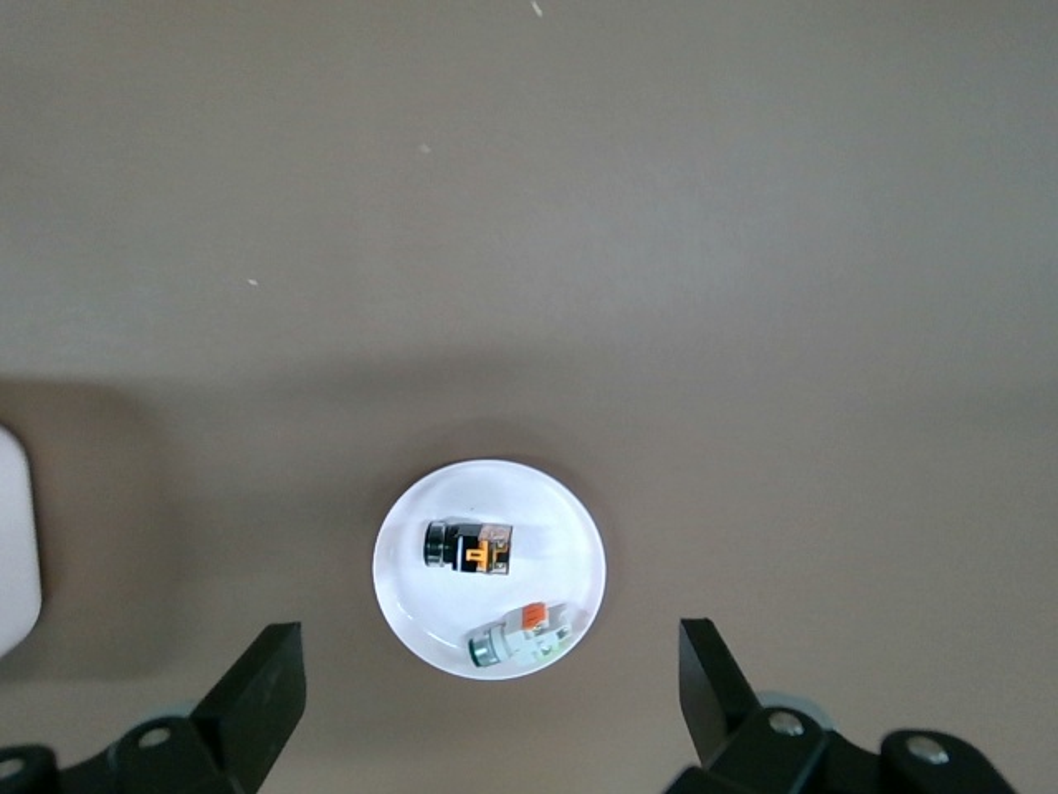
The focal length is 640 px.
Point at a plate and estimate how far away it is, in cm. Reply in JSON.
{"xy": [435, 607], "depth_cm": 52.6}
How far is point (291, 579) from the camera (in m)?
0.53
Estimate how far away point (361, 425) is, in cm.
51.1
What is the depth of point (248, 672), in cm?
12.4
